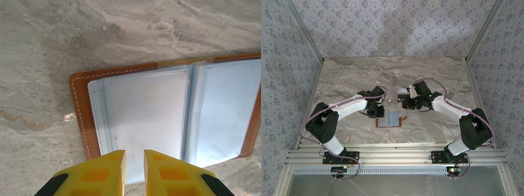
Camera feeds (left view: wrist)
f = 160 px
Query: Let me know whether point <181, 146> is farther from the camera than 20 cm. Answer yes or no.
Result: No.
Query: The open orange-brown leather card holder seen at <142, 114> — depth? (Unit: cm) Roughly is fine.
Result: 11 cm.
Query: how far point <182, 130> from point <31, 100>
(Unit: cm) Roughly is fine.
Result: 11 cm.
